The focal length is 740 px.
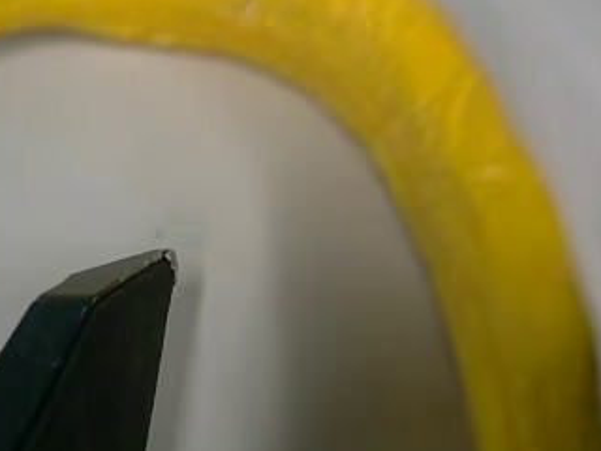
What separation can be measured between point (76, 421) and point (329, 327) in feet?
0.178

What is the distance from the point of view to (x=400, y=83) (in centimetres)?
11.6

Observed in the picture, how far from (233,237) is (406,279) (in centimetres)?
3.0

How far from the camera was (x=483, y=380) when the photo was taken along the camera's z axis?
99 mm

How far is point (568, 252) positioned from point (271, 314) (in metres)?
0.047

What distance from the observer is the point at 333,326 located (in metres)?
0.118

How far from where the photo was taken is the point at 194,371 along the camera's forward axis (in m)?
0.113

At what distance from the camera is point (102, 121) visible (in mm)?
140

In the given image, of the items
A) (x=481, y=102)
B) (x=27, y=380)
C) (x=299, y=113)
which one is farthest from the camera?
(x=299, y=113)

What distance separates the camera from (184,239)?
0.127 meters

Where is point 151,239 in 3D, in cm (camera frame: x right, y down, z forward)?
(-2.5, 0.2, 12.6)

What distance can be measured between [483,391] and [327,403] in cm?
2.4

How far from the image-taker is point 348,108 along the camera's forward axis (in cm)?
12.5

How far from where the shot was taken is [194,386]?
11.2 centimetres

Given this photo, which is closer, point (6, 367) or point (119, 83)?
point (6, 367)

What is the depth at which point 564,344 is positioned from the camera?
0.096m

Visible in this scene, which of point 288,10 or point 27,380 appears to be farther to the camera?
point 288,10

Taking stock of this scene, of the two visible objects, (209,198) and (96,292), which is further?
(209,198)

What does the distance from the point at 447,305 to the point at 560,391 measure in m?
0.022

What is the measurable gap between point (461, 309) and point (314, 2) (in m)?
0.055

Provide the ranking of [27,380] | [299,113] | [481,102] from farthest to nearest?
[299,113], [481,102], [27,380]

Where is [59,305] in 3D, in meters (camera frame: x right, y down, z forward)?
(-0.024, 0.008, 0.077)

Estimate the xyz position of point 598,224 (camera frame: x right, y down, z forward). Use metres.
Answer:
(0.054, 0.000, 0.132)
